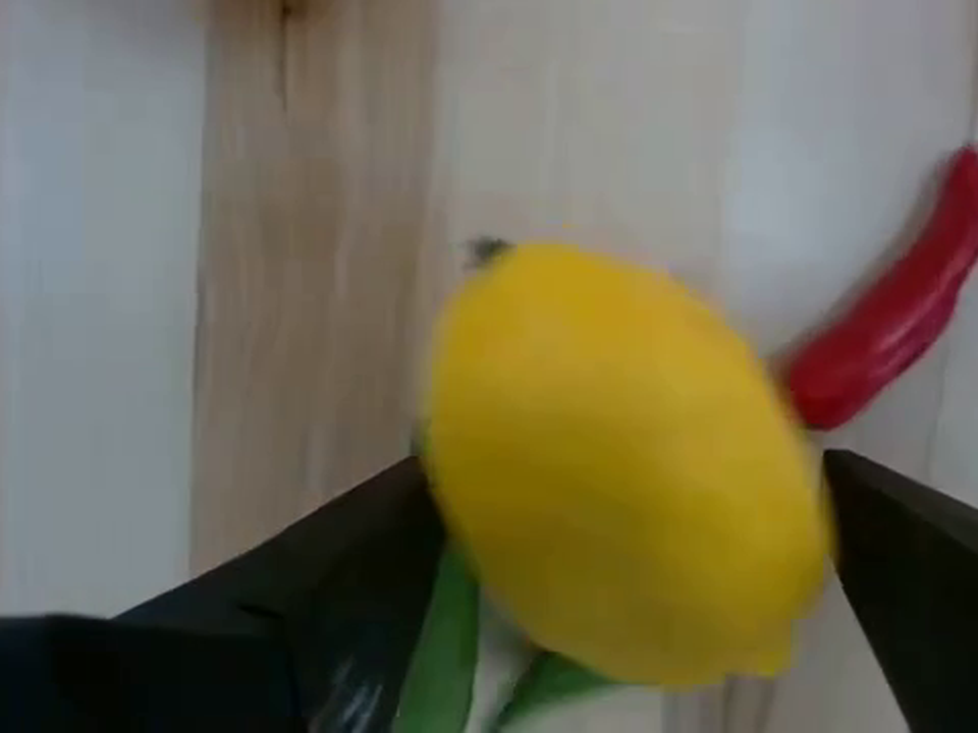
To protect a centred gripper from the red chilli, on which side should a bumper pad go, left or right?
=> right
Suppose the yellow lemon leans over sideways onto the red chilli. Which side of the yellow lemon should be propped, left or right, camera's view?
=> right
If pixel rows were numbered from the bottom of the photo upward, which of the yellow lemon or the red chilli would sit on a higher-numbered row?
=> the red chilli
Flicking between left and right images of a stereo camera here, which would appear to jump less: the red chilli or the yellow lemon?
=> the red chilli
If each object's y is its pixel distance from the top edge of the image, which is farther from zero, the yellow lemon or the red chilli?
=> the yellow lemon
